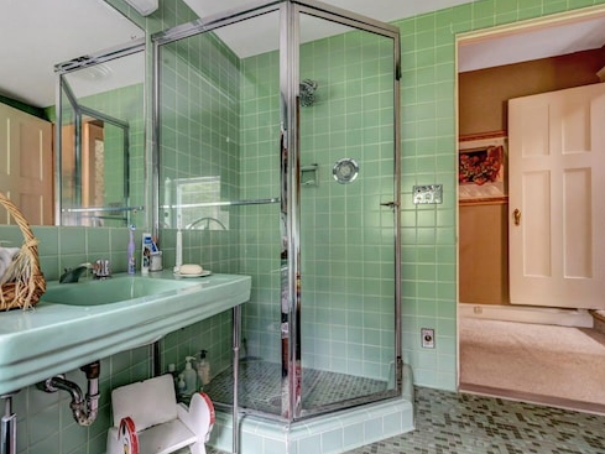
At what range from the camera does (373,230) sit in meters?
2.07

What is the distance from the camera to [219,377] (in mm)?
1725

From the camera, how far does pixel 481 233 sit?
11.0 feet

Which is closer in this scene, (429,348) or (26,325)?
(26,325)

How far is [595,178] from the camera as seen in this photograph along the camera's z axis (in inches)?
116

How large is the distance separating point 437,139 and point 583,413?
1.63 meters

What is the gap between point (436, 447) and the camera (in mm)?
1420

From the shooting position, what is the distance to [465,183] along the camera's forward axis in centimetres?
338

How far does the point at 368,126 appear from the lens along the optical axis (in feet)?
6.83

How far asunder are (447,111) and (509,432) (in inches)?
67.3

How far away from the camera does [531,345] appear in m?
2.67

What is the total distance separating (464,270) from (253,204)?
2.51 meters

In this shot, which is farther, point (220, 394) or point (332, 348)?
point (332, 348)

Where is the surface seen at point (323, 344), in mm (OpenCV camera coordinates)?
(128, 777, 2117)

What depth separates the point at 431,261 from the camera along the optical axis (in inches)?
80.8

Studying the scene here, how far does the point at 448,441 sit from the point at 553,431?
0.53m

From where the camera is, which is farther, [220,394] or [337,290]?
[337,290]

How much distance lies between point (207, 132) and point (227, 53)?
59cm

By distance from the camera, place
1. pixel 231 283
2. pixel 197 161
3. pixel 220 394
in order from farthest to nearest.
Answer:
pixel 197 161
pixel 220 394
pixel 231 283

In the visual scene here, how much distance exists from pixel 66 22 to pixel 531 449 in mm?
2540

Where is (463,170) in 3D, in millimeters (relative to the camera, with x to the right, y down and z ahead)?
(1601, -571, 3394)

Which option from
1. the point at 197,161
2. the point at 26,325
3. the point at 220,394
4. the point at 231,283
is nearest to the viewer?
the point at 26,325

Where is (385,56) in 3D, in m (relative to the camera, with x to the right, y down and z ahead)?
(0.48, -1.01, 1.97)
